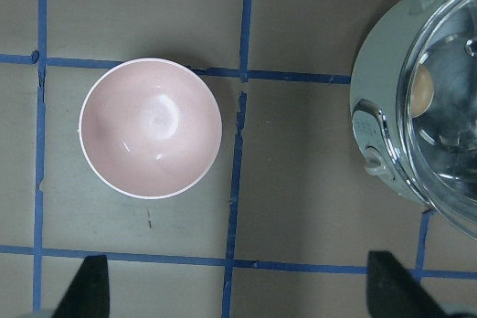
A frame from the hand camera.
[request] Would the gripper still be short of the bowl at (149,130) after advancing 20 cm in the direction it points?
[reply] Yes
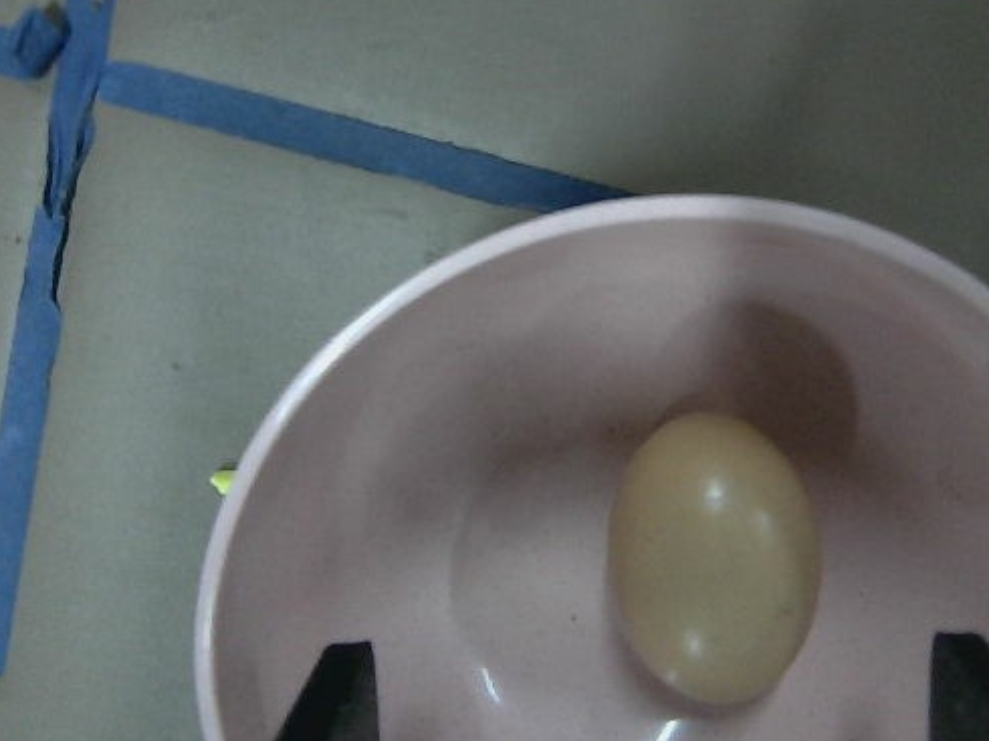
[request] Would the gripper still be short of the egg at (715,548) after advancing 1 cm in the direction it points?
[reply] Yes
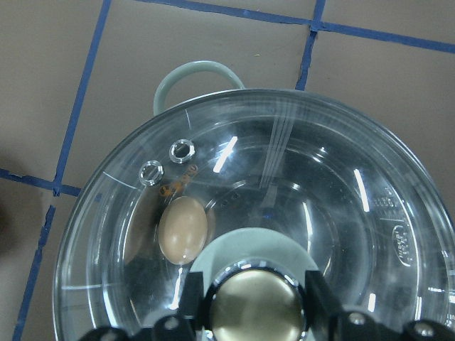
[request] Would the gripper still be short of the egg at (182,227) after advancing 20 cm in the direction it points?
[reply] No
